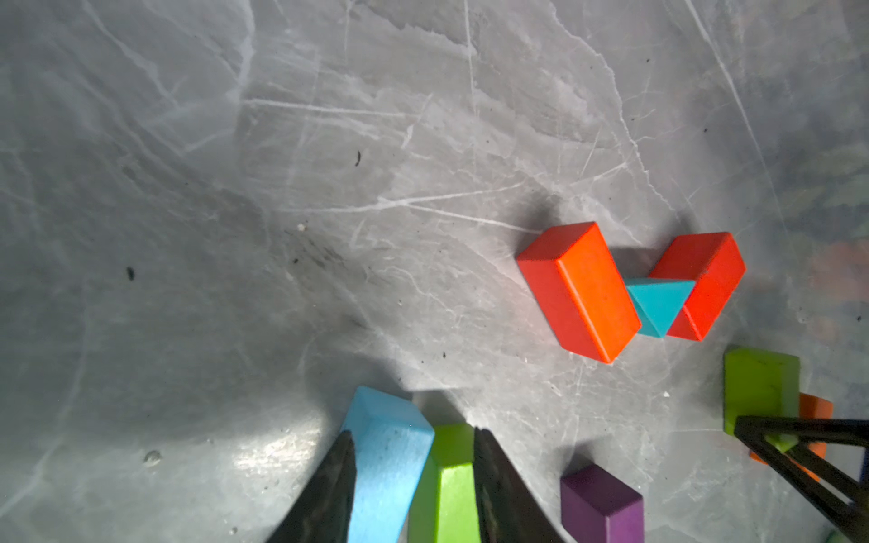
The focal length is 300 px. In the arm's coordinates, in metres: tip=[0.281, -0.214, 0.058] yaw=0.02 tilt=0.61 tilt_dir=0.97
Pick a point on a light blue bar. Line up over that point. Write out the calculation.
Light blue bar: pixel (390, 470)
Going straight down, the gripper lands at: (410, 425)
Error right in the picture ~ -0.007 m
Error up in the picture ~ -0.013 m
Picture right, in the arm's axes = (cos(yaw), sin(yaw)) = (cos(0.02), sin(0.02)) = (1.000, 0.020)
Picture up, in the arm's axes = (-sin(yaw), cos(yaw)) = (-0.020, 1.000)
Move = error right * picture right + error up * picture up = -0.007 * (1.000, 0.020) + (-0.013) * (-0.020, 1.000) = (-0.007, -0.013) m
Target = tip + move = (0.281, -0.214) + (-0.007, -0.013) = (0.274, -0.227) m
Distance to move = sqrt((-0.007)**2 + (-0.013)**2) = 0.015 m
Lined up before the move (within 0.02 m)? 0.015 < 0.02, so yes
